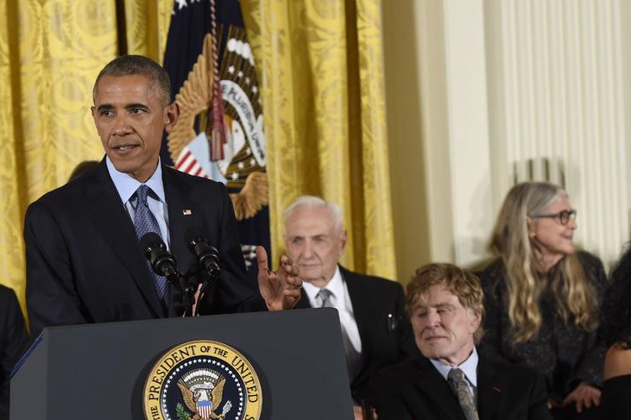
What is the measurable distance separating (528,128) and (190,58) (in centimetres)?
178

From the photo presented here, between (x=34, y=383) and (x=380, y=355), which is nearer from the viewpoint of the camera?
(x=34, y=383)

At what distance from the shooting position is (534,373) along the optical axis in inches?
336

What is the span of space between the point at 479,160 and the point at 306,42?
1.01 metres

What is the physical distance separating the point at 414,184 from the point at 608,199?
980 millimetres

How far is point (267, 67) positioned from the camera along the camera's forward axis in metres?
12.1

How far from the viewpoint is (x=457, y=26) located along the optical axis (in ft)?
40.0

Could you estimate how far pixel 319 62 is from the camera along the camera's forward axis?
12201 millimetres

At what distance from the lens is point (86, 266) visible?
18.9ft

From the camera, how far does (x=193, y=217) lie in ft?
19.5

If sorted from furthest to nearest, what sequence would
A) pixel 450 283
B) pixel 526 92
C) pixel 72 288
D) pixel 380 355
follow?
pixel 526 92 > pixel 380 355 > pixel 450 283 > pixel 72 288

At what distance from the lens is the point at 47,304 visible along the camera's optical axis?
5688 mm

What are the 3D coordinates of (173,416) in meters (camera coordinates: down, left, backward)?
(0.38, 0.26, -4.68)

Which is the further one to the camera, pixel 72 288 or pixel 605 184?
pixel 605 184

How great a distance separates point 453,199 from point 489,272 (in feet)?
4.10

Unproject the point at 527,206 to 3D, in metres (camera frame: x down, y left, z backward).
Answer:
(-0.01, -0.91, -10.94)

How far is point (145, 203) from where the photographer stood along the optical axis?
599 centimetres

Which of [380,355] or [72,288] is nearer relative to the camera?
[72,288]

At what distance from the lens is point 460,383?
8.46m

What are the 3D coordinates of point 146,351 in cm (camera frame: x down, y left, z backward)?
(26, 31, -471)

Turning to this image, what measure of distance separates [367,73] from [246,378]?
24.4 ft

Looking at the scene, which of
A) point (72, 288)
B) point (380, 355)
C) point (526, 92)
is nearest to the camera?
point (72, 288)

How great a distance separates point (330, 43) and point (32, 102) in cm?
146
